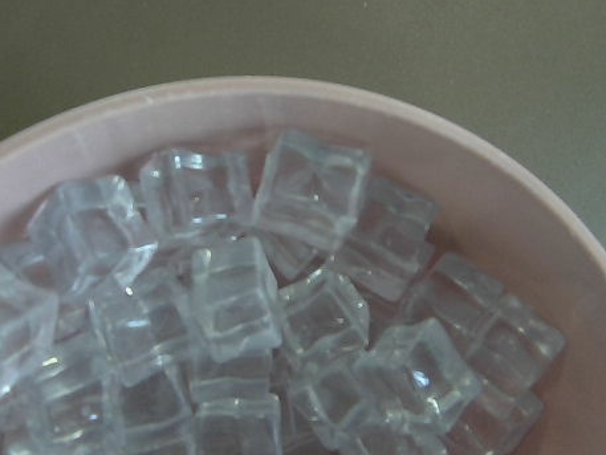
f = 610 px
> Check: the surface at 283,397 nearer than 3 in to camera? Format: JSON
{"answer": false}
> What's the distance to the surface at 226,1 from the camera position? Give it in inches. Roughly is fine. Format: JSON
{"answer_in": 9}
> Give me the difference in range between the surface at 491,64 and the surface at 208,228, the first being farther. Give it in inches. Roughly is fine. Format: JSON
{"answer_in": 3}
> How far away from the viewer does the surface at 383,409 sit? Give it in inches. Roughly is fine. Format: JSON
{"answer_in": 7}
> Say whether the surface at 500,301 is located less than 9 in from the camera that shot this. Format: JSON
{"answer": true}
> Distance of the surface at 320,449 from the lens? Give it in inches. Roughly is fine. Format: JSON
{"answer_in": 7}
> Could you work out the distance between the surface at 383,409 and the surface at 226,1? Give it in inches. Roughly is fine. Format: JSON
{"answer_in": 6}
